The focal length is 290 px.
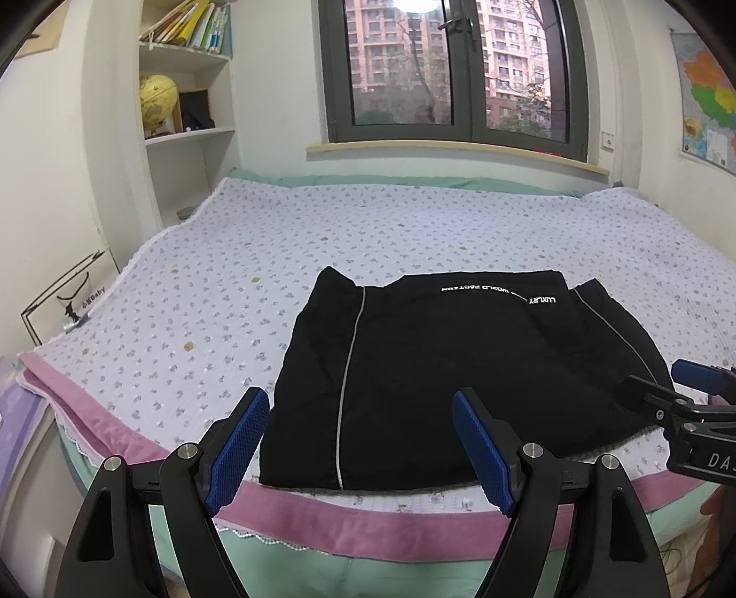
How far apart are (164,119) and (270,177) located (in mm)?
557

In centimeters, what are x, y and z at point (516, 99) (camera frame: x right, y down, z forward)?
(66.0, -89.5, 93.1)

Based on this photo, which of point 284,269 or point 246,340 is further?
point 284,269

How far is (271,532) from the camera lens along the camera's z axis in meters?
0.175

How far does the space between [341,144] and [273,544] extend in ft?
3.958

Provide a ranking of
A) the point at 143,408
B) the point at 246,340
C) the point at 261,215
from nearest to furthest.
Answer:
the point at 143,408 → the point at 246,340 → the point at 261,215

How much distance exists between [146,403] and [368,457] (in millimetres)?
314

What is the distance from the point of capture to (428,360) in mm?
271

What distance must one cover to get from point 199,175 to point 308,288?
40.61 inches

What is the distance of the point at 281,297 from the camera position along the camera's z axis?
0.509 meters

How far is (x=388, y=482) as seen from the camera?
20.4 centimetres

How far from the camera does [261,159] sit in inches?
43.36

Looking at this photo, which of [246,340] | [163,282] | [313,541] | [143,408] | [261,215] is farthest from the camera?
[261,215]

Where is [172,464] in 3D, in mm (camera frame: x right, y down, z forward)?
(-56, 46, 58)

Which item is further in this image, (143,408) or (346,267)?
(346,267)

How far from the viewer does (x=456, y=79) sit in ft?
3.027

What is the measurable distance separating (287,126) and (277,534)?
128.4 centimetres

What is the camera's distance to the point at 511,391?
233mm

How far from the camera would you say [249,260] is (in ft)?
2.118

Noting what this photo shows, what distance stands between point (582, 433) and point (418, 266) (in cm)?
46.4

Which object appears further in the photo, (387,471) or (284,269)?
(284,269)

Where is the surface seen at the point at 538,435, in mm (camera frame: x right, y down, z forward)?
(153, 119, 204)

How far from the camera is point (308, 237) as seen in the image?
730mm
